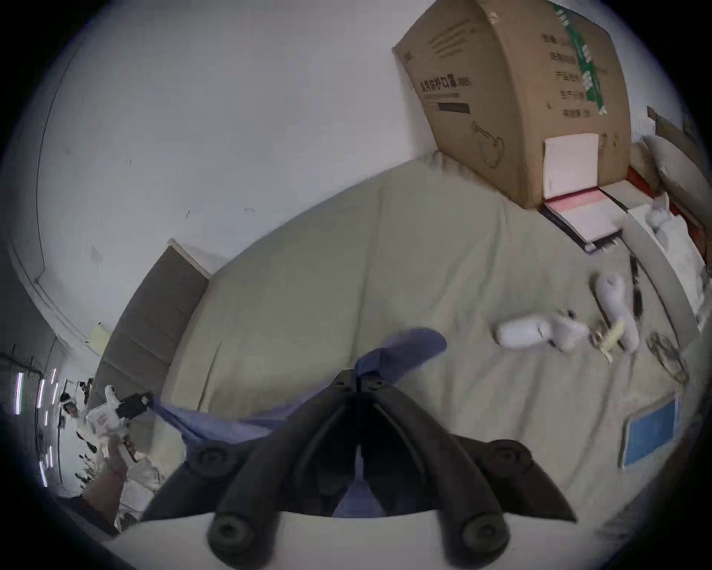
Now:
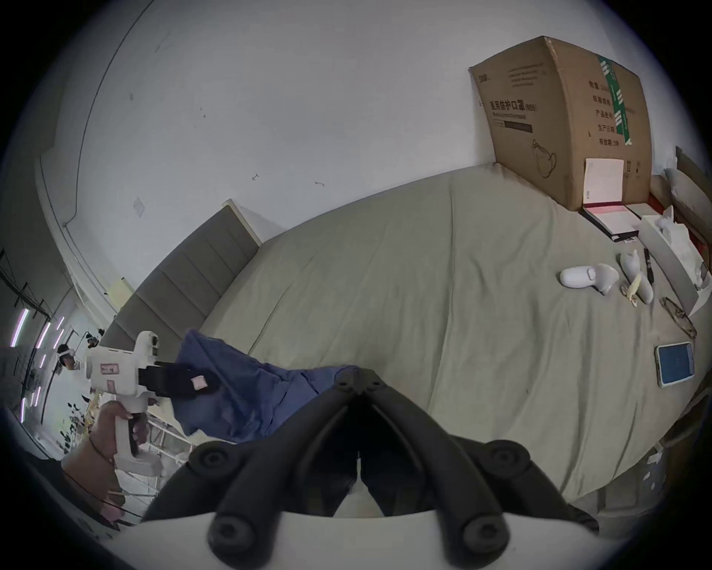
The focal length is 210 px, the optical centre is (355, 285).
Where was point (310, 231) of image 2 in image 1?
[247, 264]
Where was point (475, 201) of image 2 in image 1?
[403, 214]
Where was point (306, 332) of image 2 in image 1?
[234, 397]
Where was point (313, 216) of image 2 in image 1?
[252, 242]
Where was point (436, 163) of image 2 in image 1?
[368, 164]
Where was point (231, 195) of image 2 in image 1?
[171, 234]
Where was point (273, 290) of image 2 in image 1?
[213, 341]
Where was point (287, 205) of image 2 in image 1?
[225, 235]
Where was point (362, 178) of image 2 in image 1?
[290, 195]
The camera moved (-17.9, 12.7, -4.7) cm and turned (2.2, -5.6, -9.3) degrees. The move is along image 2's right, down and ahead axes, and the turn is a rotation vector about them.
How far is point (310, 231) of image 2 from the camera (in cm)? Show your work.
Same point in image 1: (247, 264)
Lens distortion: too large to triangulate
Estimated depth ≈ 100.1 cm
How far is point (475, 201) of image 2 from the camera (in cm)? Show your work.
Same point in image 1: (403, 214)
Lens distortion: too large to triangulate
Estimated depth ≈ 58.0 cm
